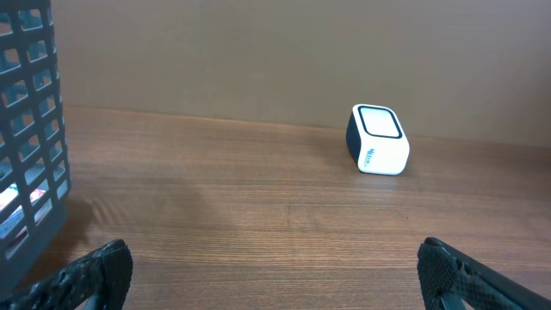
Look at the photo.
### How far must the arm move sideways so the gripper is aligned with the white-rimmed scanner? Report lengths in millimeters. No need to be exact.
173 right

### distance camera the white-rimmed scanner
Report lengths in millimeters. No need to be exact. Leave out the unit.
478

